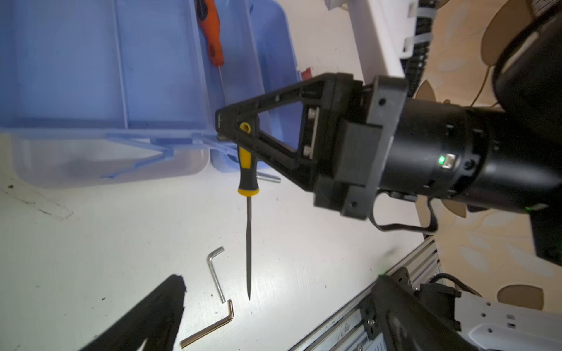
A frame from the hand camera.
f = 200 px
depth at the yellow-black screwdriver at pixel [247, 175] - 158mm
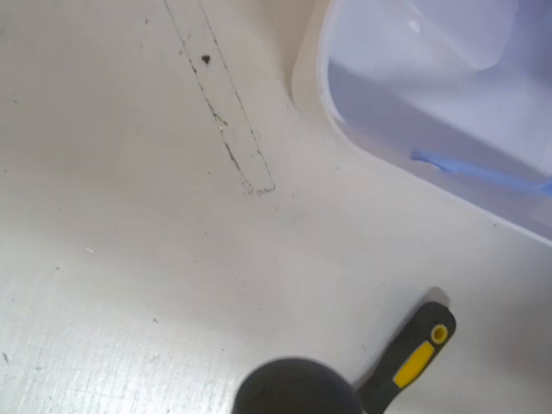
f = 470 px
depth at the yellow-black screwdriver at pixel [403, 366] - 198mm
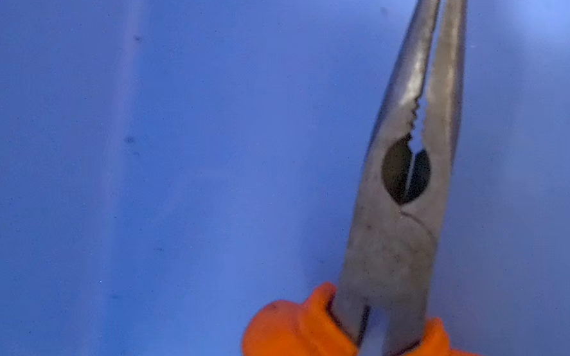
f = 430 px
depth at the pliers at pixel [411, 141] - 79mm
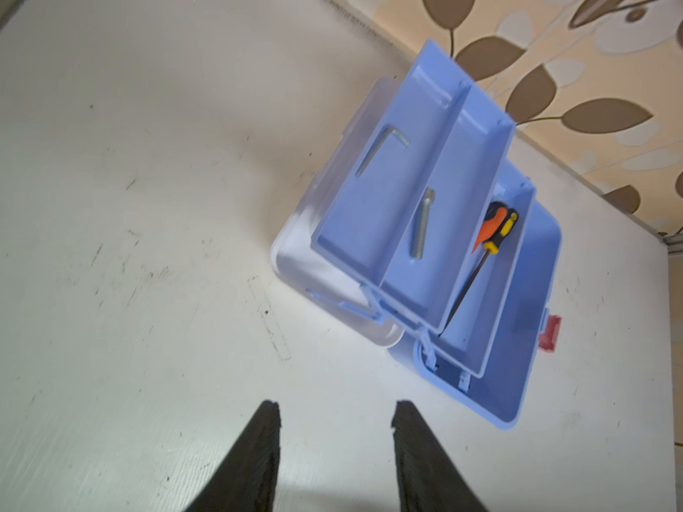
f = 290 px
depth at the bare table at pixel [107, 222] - 264mm
